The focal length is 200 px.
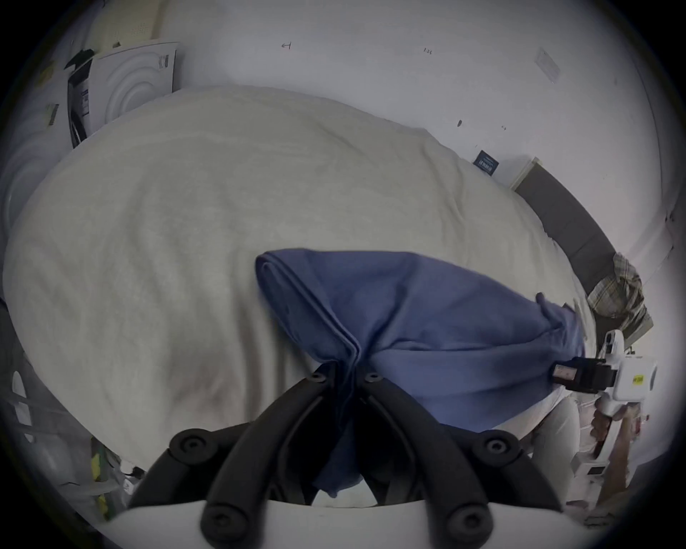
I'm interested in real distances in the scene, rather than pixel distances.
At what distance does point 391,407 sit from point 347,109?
0.86 m

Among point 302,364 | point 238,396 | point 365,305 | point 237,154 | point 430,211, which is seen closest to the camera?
point 238,396

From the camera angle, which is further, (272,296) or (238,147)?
(238,147)

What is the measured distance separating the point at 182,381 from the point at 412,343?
0.541 feet

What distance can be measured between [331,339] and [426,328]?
0.08m

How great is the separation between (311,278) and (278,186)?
0.415 feet

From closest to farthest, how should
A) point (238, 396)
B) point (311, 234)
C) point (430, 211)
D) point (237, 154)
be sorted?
1. point (238, 396)
2. point (311, 234)
3. point (237, 154)
4. point (430, 211)

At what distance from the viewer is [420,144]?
1.841 feet

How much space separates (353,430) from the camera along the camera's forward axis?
8.0 centimetres

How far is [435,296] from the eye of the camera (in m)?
0.17

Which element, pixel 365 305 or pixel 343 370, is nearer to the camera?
pixel 343 370

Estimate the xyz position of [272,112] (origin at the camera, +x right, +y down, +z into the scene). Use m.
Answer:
(-0.159, -0.368, 0.346)

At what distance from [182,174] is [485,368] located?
383 mm

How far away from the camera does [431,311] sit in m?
0.16

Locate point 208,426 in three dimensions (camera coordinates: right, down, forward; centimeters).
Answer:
(-8.1, 9.0, 8.1)

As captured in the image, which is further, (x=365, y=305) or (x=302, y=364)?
(x=365, y=305)

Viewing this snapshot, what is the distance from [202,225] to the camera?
0.15 m

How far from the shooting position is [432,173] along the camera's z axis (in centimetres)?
39.5

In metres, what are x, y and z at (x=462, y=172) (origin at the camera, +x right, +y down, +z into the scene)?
(0.402, -0.348, 0.554)

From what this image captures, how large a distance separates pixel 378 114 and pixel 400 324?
1.09 m

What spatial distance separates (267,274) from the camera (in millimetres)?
138

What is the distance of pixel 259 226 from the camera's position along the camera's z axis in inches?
6.54

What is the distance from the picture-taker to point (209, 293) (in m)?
0.12
